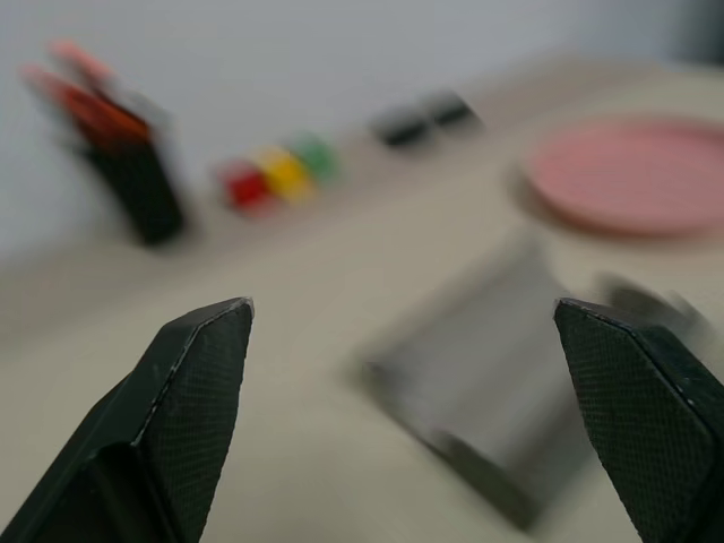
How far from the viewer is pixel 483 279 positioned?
0.318 meters

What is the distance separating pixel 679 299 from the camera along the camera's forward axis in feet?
0.896

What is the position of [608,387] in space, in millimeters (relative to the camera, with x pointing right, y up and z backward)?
(45, -21, -82)

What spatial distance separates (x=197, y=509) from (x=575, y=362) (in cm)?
7.8

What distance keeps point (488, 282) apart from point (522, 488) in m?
0.146

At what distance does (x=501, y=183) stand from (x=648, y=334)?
0.369m

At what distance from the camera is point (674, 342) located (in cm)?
7.3

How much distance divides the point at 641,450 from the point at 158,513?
7.3cm

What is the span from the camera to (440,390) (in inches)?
9.94

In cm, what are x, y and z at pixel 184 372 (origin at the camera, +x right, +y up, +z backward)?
(-2.7, -1.5, -6.8)

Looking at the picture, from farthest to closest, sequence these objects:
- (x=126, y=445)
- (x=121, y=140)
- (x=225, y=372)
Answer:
(x=121, y=140) > (x=225, y=372) > (x=126, y=445)

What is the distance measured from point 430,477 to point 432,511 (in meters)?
0.016

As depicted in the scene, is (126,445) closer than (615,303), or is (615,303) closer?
(126,445)

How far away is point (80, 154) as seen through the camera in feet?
1.369

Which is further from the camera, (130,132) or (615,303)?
(130,132)

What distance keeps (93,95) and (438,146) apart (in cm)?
34.6

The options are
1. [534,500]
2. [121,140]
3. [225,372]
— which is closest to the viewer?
[225,372]

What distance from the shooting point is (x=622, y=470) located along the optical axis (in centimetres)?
7.7

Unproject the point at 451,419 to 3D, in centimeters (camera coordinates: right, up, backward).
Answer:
(4.7, -7.7, -23.8)

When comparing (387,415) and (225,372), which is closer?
(225,372)

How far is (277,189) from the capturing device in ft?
1.649

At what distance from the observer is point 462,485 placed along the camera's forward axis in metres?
0.209

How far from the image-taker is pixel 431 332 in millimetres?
286
